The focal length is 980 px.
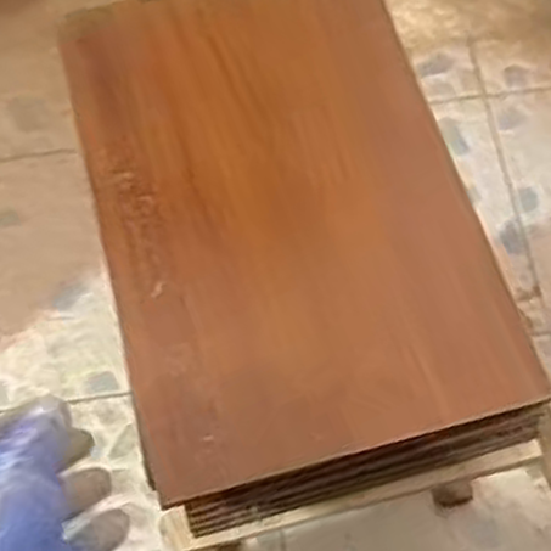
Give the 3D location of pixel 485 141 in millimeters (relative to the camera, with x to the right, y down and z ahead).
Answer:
(243, -153, 1131)

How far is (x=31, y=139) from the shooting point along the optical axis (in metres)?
1.164

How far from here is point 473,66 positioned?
118.4 centimetres

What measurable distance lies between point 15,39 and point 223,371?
77.9cm

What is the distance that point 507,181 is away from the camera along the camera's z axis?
1.114 metres

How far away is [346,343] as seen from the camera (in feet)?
1.984

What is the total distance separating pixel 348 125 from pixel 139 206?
0.158 metres

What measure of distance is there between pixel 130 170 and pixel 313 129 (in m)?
0.131

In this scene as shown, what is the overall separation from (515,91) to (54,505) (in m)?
0.894

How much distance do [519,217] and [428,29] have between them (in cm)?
28.1

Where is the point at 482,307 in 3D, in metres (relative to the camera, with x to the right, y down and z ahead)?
(0.132, 0.020, 0.618)

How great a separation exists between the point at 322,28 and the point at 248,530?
37.6cm

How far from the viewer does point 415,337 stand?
60.8cm

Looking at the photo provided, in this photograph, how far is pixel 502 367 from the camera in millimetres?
607

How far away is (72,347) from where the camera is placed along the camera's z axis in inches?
40.50

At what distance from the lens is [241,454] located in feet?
1.884

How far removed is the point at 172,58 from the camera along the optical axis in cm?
73.3

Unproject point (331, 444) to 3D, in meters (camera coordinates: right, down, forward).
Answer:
(0.033, 0.100, 0.572)
